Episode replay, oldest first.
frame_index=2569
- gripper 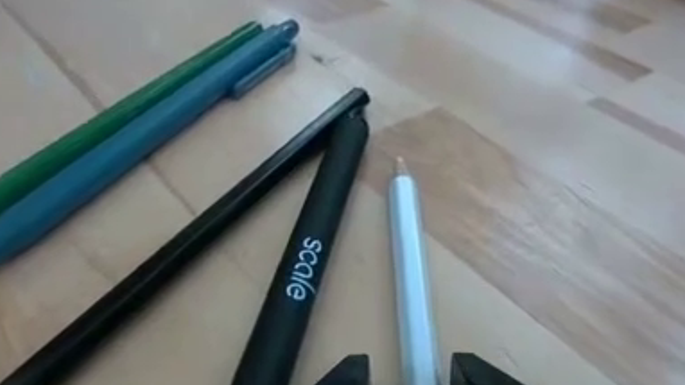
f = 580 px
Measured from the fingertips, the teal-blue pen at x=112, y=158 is 87 mm away.
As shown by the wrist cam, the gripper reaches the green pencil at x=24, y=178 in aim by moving up.
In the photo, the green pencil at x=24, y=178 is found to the left of the gripper.
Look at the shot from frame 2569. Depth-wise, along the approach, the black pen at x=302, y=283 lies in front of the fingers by 8 mm.
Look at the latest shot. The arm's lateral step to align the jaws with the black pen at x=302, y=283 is 20 mm to the left.
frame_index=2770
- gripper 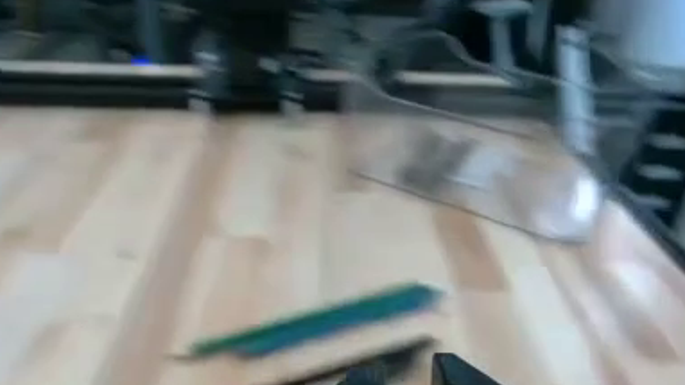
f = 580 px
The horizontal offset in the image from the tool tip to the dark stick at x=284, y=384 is 49 mm to the left.
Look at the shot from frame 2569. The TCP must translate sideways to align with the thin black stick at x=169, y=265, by 47 mm to the left.
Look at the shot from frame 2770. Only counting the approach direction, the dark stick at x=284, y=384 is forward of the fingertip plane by 193 mm.
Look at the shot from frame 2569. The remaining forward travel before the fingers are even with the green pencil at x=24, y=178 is 34 mm.
